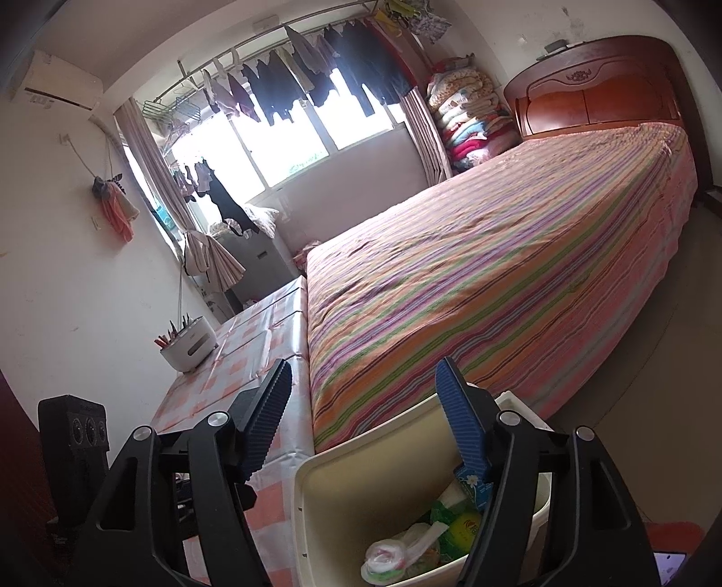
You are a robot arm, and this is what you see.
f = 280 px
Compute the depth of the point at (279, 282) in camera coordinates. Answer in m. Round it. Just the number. 2.31
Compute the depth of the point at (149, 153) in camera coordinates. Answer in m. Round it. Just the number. 1.36
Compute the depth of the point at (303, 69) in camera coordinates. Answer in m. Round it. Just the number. 1.65
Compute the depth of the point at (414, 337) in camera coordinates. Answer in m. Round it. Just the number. 0.38
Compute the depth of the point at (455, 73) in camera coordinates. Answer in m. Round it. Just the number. 1.78
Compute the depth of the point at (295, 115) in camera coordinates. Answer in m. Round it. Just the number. 2.36
